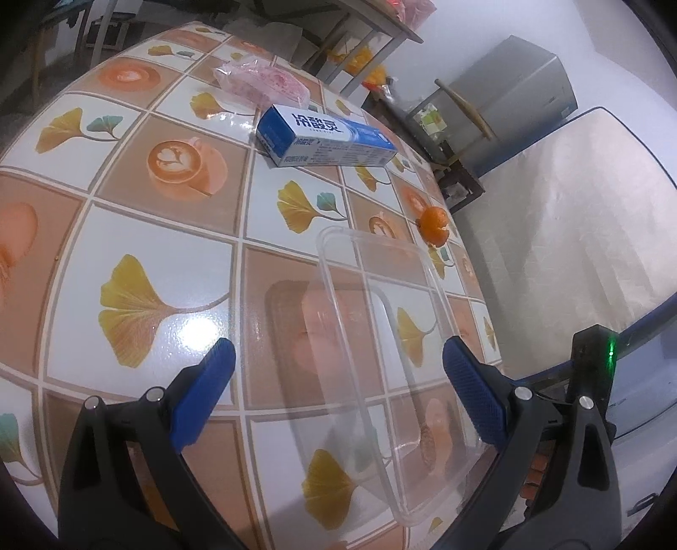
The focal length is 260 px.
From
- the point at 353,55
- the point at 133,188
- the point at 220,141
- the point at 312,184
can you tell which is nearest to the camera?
the point at 133,188

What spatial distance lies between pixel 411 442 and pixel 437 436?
3.6 centimetres

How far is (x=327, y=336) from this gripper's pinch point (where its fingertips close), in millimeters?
26

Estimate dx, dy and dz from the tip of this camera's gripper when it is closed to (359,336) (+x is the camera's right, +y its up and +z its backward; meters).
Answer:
(0.013, -0.010, -0.041)

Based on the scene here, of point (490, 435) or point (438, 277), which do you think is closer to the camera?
point (490, 435)

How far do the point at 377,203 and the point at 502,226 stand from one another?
1.611m

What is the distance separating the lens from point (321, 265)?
18.0cm

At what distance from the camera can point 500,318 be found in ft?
4.400

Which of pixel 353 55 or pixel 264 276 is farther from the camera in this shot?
pixel 353 55

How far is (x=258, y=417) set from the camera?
0.341 feet

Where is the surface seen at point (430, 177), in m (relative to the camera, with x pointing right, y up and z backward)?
(0.188, 0.192, -0.496)

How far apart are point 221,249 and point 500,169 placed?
2.082 metres

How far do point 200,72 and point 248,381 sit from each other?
1.000ft

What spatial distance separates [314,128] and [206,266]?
0.151 meters

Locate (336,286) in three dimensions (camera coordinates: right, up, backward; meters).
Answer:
(-0.003, -0.011, -0.180)

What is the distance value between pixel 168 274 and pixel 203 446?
8.2 cm

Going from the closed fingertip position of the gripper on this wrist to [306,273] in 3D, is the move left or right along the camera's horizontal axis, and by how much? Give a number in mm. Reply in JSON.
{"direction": "left", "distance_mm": 22}

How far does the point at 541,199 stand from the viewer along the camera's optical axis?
4.237ft

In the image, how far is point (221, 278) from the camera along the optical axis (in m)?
0.127

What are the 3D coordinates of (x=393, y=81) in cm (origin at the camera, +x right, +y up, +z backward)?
(43.4, 155.9, -171.0)

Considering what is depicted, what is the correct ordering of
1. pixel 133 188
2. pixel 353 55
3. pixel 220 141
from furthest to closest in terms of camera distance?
pixel 353 55
pixel 220 141
pixel 133 188

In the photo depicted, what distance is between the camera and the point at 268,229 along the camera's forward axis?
0.164 meters

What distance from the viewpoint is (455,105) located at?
161.7 centimetres

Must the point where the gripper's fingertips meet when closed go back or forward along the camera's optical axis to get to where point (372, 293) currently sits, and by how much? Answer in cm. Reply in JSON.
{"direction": "forward", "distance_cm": 7.1}

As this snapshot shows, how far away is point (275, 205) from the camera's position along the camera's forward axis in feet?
0.584

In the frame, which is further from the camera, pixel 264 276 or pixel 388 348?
pixel 388 348

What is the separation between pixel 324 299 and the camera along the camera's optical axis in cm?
16.8
